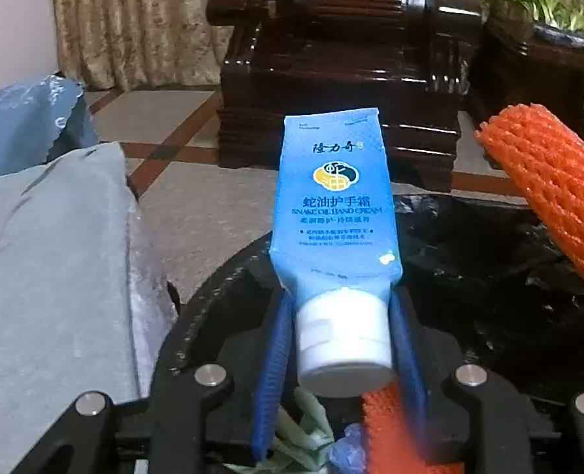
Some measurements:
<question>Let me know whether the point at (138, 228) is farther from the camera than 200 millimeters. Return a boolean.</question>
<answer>true</answer>
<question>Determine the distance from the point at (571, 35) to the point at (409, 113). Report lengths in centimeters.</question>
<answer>70.6 centimeters</answer>
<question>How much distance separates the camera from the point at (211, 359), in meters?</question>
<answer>0.248 meters</answer>
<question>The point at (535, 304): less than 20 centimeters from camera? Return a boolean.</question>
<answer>false</answer>
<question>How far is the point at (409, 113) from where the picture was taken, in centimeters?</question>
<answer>113.5 centimeters</answer>
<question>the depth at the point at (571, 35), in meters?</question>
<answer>1.026 meters</answer>
